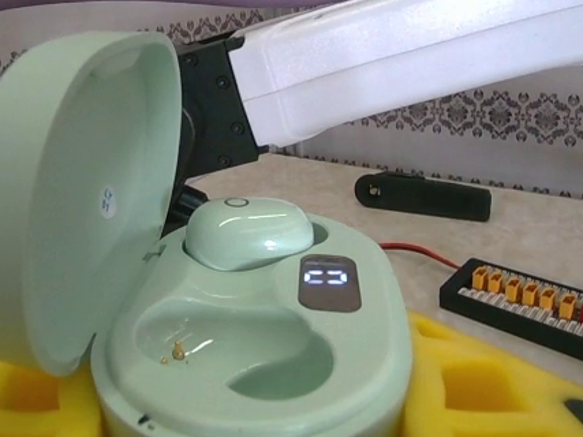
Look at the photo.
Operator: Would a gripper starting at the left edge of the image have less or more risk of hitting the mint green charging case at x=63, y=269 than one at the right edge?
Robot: more
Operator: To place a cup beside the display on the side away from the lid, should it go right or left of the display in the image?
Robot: right
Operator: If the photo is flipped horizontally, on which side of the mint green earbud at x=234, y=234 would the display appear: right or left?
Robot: left
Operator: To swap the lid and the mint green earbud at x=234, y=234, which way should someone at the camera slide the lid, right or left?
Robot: right
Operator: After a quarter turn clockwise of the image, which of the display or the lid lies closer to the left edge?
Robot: the display
